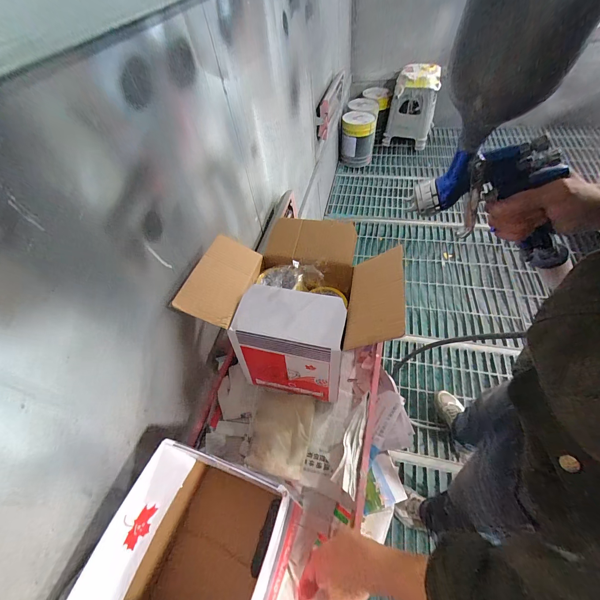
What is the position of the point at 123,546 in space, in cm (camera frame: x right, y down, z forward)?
(-24.3, 34.0, 40.0)

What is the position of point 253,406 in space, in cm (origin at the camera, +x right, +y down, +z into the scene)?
(-10.1, 23.2, 63.4)

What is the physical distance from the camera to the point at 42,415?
33.5 cm

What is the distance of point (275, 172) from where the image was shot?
124.3 centimetres

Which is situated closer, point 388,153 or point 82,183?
point 82,183

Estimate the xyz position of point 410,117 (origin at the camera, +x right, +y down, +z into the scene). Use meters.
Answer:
(0.875, -1.444, 2.293)

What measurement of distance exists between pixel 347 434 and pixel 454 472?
0.859 m

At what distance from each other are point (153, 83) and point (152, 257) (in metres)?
0.283

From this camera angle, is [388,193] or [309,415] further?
[388,193]

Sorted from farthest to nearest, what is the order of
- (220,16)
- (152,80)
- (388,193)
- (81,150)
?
1. (388,193)
2. (220,16)
3. (152,80)
4. (81,150)

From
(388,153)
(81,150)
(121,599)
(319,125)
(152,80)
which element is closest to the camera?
(81,150)

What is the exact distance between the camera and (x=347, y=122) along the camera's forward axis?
2043 mm

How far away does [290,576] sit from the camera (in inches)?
18.70

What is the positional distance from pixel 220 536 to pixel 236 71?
3.235ft

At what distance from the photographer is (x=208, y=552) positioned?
49.6cm

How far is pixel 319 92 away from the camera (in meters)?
1.709

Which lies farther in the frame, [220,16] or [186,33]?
[220,16]

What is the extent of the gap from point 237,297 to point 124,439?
293mm

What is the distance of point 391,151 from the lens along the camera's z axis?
7.865 ft

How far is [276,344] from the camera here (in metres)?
0.504

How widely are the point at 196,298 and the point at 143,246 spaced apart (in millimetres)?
118

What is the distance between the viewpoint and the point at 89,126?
0.361 metres

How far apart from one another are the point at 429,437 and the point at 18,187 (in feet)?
4.578
